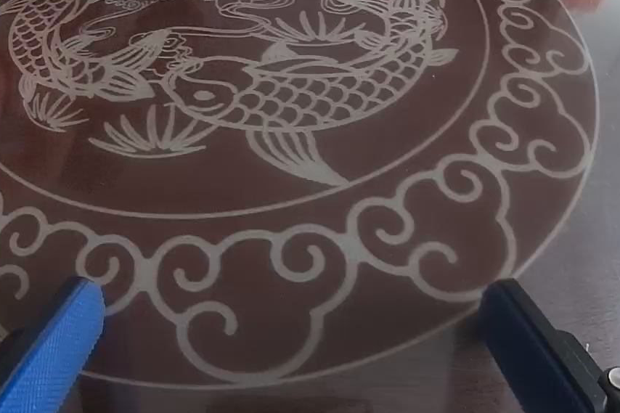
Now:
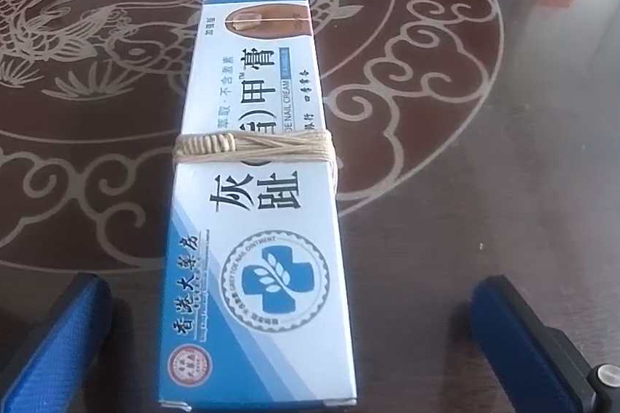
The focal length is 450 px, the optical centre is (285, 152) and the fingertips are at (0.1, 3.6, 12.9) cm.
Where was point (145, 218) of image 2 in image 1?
[237, 323]
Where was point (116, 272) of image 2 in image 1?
[206, 388]
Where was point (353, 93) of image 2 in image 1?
[460, 165]
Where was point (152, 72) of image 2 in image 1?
[225, 126]
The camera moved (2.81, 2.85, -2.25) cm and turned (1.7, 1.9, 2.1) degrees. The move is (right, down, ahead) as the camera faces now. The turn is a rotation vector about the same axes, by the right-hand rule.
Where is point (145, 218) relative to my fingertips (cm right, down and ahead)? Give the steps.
In image 1: (237, 323)
Lens distortion: small
Corrected for the turn = (237, 323) rotated by (-1.7, -1.9, -2.1) degrees = (228, 341)
Parallax in y = 341 - 218 = 123 px
Pixels from centre = 341 - 152 = 189 px
Depth = (focal length * move down - pixels from centre * move ahead) / parallax = (450 * 2.85 - 189 * (-2.25)) / 123 = (1282.5 - (-425.25)) / 123 = 1707.75 / 123 = 13.9 cm
Right of the camera ≈ -4.5 cm
Down from the camera ≈ 2.1 cm
Offset = (right, down, depth) - fingertips = (-4.5, 2.1, 13.9) - (0.1, 3.6, 12.9) = (-4.6, -1.5, 1.0) cm
Between the fingers? maybe
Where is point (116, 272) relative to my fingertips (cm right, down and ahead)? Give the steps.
In image 1: (206, 388)
Lens distortion: too large to triangulate
Depth by eye ≈ 12.1 cm
Right of the camera ≈ -4.9 cm
Down from the camera ≈ 3.5 cm
Offset = (right, down, depth) - fingertips = (-4.9, 3.5, 12.1) - (0.1, 3.6, 12.9) = (-5.0, -0.1, -0.8) cm
Between the fingers? no
